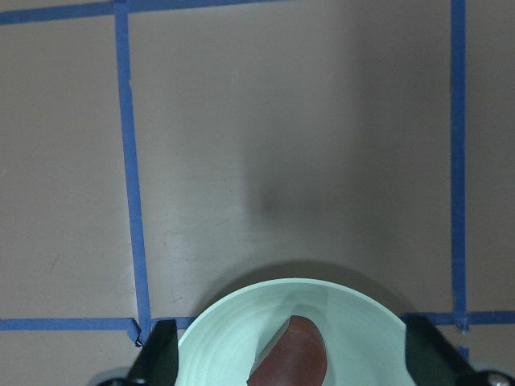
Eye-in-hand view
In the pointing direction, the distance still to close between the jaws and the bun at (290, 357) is 0.058 m.
